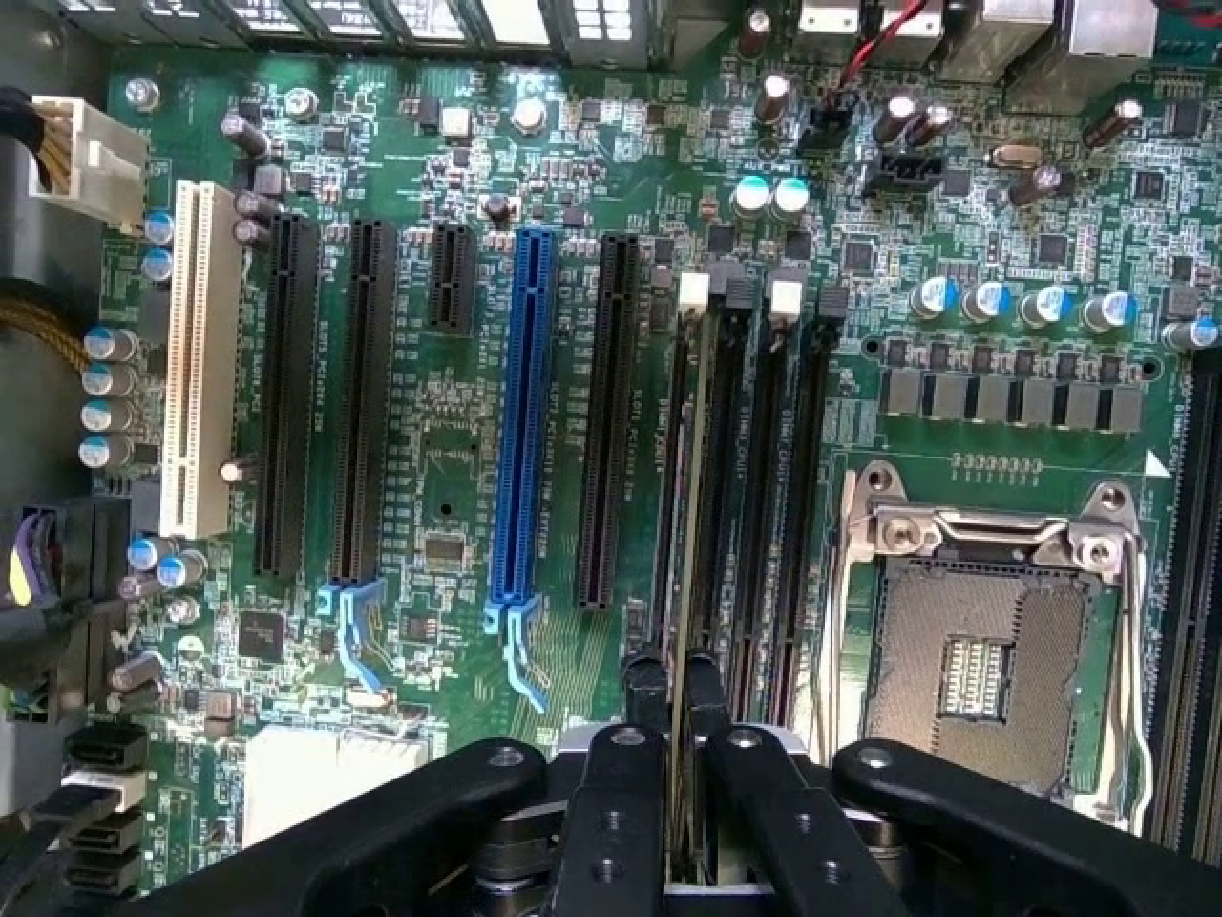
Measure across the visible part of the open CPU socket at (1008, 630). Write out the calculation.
Actual span: about 7.6 cm
Edges: (825, 592), (1141, 658)
Span in the image = sqrt((1141 - 825)^2 + (658 - 592)^2) = 323 px
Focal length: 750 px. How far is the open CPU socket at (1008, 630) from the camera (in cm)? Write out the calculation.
Depth = focal length * actual span / span in the image = 750 * 7.6 / 323 = 17.6 cm
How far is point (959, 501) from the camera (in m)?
0.18
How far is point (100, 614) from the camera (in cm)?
18.8
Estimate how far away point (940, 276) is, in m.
0.18
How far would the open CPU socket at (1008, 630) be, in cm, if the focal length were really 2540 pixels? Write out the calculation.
Depth = focal length * actual span / span in the image = 2540 * 7.6 / 323 = 59.8 cm
